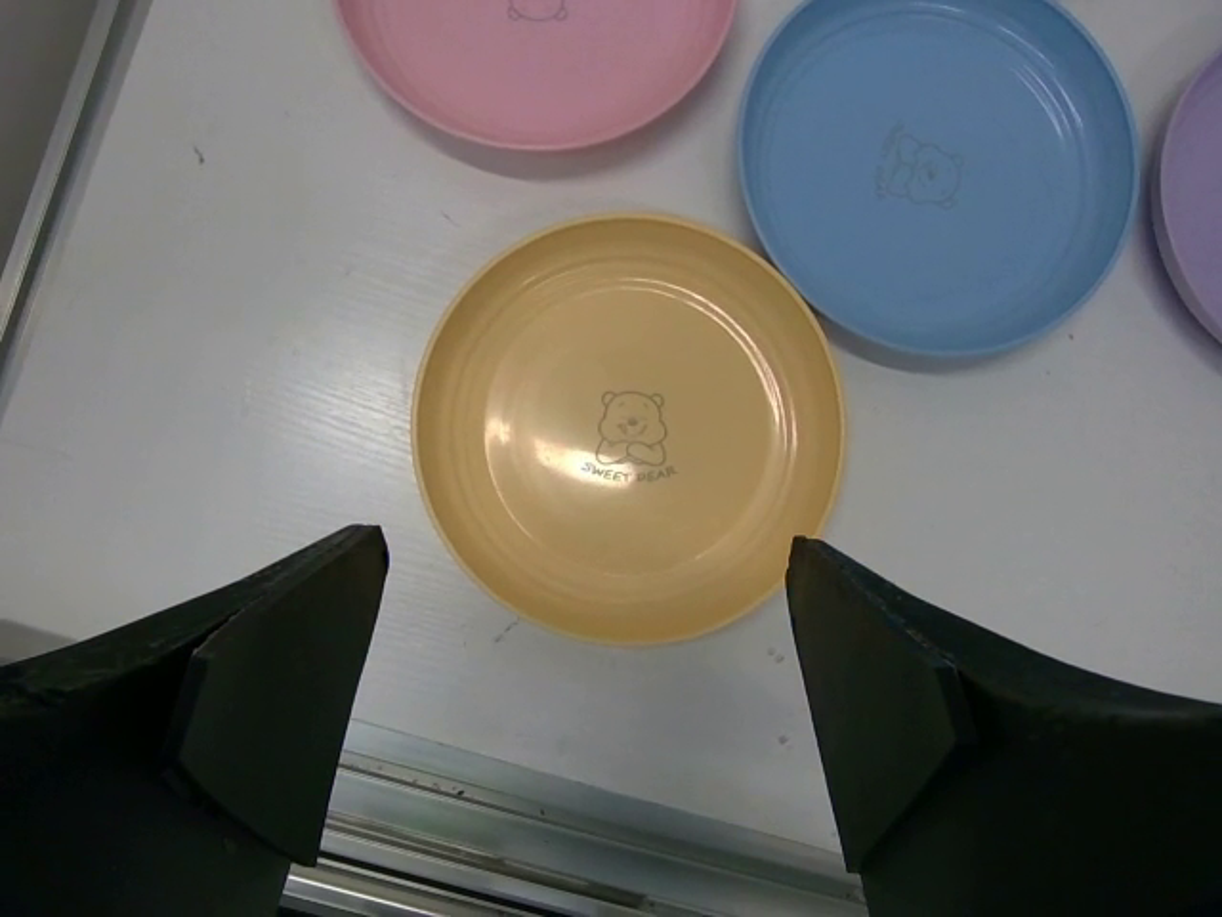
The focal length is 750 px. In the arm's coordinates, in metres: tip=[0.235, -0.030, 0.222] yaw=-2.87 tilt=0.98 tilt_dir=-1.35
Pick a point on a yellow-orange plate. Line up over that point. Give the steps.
Yellow-orange plate: at (631, 411)
Going straight down, the gripper lands at: (568, 544)
Offset right in the picture: about 0.029 m
Offset up in the picture: about 0.064 m
Picture right, in the arm's axes = (cos(yaw), sin(yaw)) = (cos(-2.87), sin(-2.87)) = (-0.963, -0.268)
Picture up, in the arm's axes = (-sin(yaw), cos(yaw)) = (0.268, -0.963)
Move = offset right * picture right + offset up * picture up = 0.029 * (-0.963, -0.268) + 0.064 * (0.268, -0.963) = (-0.011, -0.069) m
Target = tip + move = (0.235, -0.030) + (-0.011, -0.069) = (0.224, -0.099) m
Length of the move = sqrt((-0.011)^2 + (-0.069)^2) = 0.070 m
Lined up before moving (within 0.02 m)? 0.070 >= 0.02, so no
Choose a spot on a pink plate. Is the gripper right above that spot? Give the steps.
Pink plate: at (520, 75)
Going straight down, the gripper lands at: (568, 544)
Offset right in the picture: about -0.027 m
Offset up in the picture: about 0.235 m
Picture right, in the arm's axes = (cos(yaw), sin(yaw)) = (cos(-2.87), sin(-2.87)) = (-0.963, -0.268)
Picture up, in the arm's axes = (-sin(yaw), cos(yaw)) = (0.268, -0.963)
Move = offset right * picture right + offset up * picture up = -0.027 * (-0.963, -0.268) + 0.235 * (0.268, -0.963) = (0.089, -0.219) m
Target = tip + move = (0.235, -0.030) + (0.089, -0.219) = (0.324, -0.249) m
Length of the move = sqrt(0.089^2 + (-0.219)^2) = 0.236 m
Lined up (within 0.02 m)? 0.236 >= 0.02, so no
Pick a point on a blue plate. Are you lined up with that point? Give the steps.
Blue plate: at (940, 148)
Going straight down, the gripper lands at: (568, 544)
Offset right in the picture: about 0.189 m
Offset up in the picture: about 0.204 m
Picture right, in the arm's axes = (cos(yaw), sin(yaw)) = (cos(-2.87), sin(-2.87)) = (-0.963, -0.268)
Picture up, in the arm's axes = (-sin(yaw), cos(yaw)) = (0.268, -0.963)
Move = offset right * picture right + offset up * picture up = 0.189 * (-0.963, -0.268) + 0.204 * (0.268, -0.963) = (-0.127, -0.247) m
Target = tip + move = (0.235, -0.030) + (-0.127, -0.247) = (0.108, -0.277) m
Length of the move = sqrt((-0.127)^2 + (-0.247)^2) = 0.278 m
Lined up (within 0.02 m)? 0.278 >= 0.02, so no
